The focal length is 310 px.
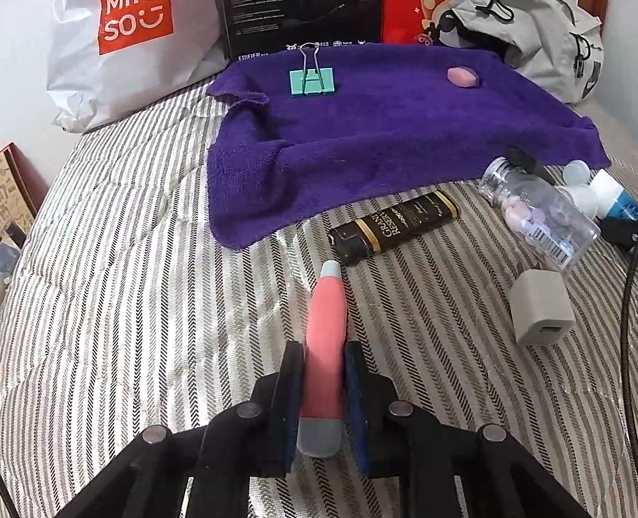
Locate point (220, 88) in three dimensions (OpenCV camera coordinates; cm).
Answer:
(-8.7, -15.3, 23.4)

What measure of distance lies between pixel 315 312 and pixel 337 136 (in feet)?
0.481

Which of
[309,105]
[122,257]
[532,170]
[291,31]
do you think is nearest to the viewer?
[532,170]

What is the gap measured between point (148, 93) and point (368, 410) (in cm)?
38.8

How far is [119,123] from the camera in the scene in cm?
29.7

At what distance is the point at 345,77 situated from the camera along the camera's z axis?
29.2cm

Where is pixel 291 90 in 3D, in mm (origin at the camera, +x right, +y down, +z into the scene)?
(-26, -163, 263)

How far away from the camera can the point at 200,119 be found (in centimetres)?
26.7

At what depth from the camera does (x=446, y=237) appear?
16.5cm

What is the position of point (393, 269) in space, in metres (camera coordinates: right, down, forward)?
(0.038, 0.005, 0.153)

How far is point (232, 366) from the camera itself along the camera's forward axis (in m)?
0.127

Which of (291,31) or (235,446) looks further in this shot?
(291,31)

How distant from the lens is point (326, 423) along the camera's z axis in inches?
3.90

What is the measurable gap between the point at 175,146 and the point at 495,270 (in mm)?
265

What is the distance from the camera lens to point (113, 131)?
11.19 inches

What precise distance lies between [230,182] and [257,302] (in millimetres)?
60

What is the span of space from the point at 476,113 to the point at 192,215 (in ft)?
0.888

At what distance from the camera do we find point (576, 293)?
0.443ft

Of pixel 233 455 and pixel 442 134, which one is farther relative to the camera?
pixel 442 134

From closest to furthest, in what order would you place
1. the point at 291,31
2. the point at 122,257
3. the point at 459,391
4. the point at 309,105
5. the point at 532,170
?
1. the point at 459,391
2. the point at 532,170
3. the point at 122,257
4. the point at 309,105
5. the point at 291,31

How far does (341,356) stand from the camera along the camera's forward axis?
0.116m

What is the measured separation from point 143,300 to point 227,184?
78 millimetres

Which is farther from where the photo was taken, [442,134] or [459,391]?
[442,134]
